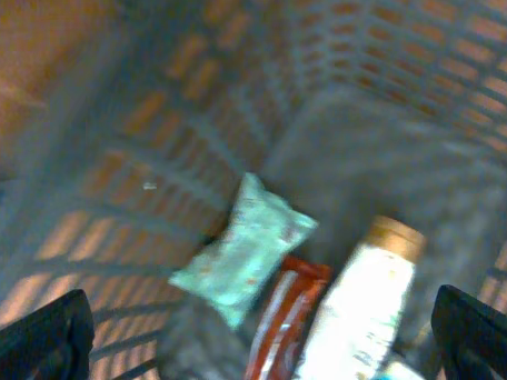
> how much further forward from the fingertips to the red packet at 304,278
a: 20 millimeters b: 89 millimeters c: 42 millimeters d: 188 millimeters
d: 188 millimeters
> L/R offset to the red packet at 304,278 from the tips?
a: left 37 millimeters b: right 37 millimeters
b: right 37 millimeters
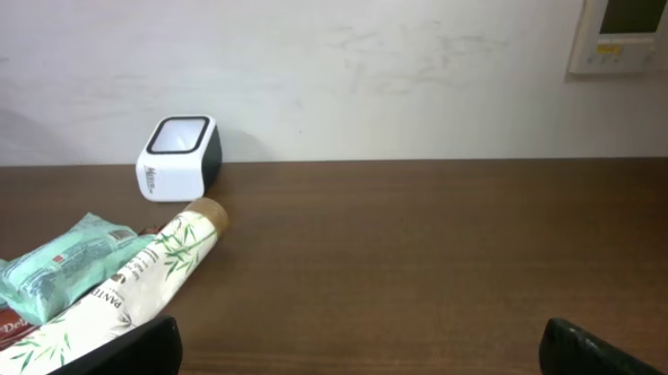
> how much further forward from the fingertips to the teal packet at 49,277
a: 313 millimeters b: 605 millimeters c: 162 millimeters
c: 162 millimeters
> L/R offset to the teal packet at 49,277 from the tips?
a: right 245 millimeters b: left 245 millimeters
b: left 245 millimeters
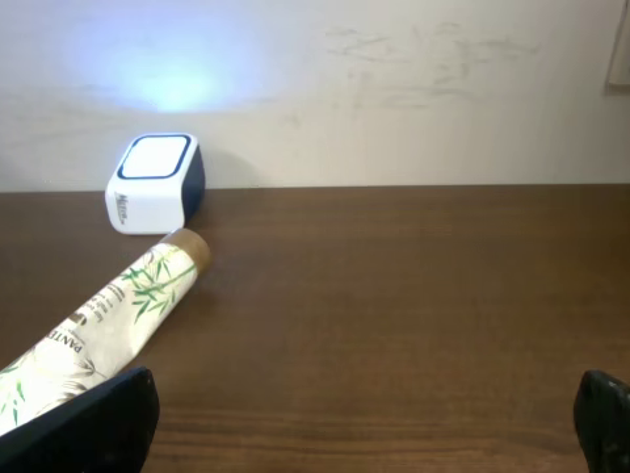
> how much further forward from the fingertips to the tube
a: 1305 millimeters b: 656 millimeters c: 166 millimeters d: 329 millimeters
c: 166 millimeters
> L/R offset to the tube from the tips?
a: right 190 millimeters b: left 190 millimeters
b: left 190 millimeters
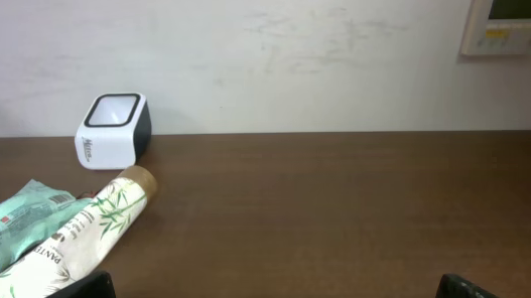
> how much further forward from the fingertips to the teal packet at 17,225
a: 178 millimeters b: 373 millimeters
a: 178 millimeters
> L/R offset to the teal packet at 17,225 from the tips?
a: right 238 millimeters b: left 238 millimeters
b: left 238 millimeters
